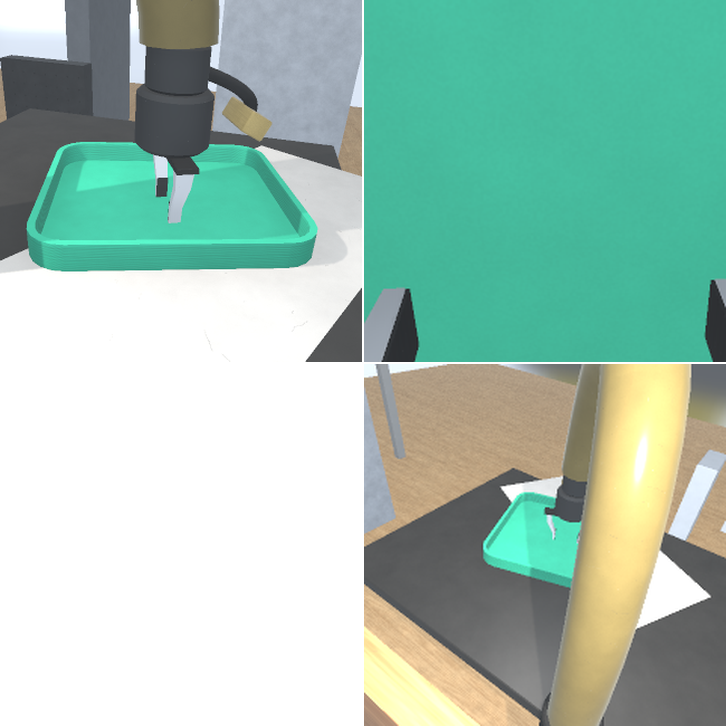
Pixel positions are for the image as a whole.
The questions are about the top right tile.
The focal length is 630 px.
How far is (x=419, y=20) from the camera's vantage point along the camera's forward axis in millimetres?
99

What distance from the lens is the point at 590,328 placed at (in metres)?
0.126

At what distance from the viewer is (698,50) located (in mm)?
99

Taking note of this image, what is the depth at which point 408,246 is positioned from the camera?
118 mm

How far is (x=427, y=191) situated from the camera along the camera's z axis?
11.3cm

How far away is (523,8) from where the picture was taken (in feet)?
0.319

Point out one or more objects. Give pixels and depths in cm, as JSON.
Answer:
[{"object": "tray", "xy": [555, 159], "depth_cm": 10.9}]
